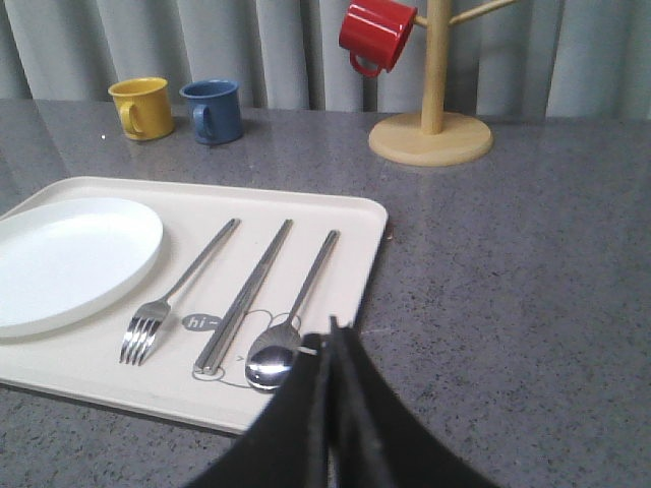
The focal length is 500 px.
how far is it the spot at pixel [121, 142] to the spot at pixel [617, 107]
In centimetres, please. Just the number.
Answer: 64.6
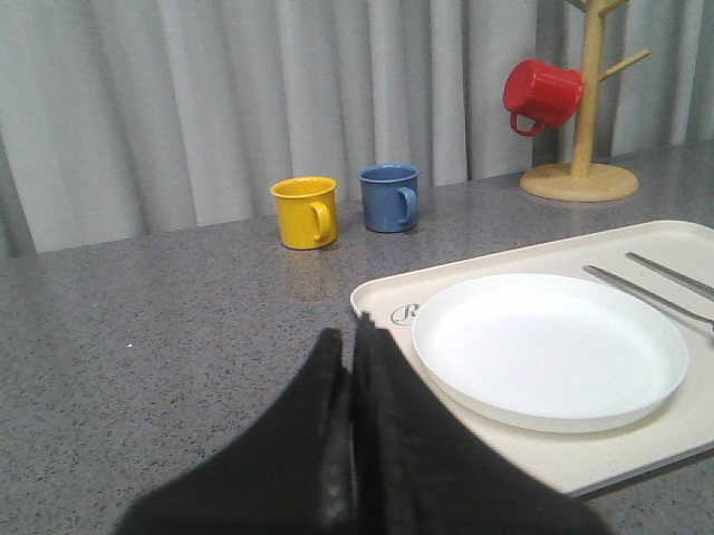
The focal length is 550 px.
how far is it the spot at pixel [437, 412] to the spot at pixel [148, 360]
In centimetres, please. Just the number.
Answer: 41.1
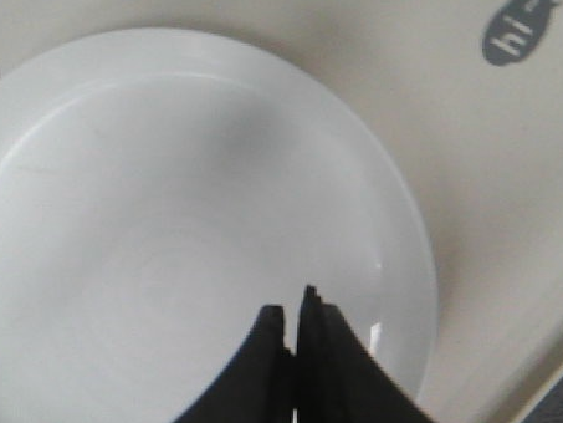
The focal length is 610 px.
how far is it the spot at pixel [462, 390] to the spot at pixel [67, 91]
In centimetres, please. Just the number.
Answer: 17.6
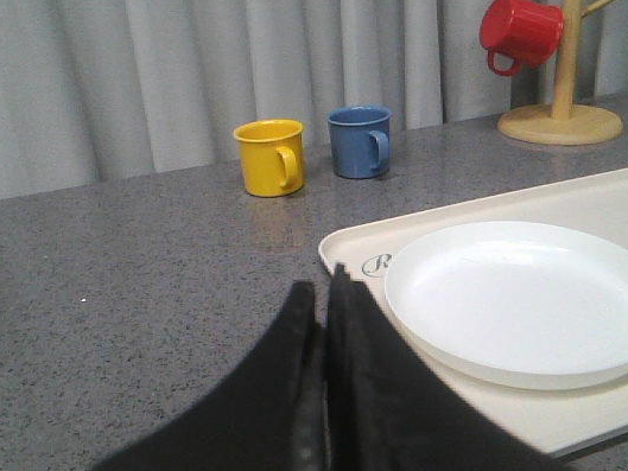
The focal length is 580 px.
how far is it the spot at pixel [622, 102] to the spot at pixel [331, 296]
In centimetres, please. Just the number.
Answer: 86.3
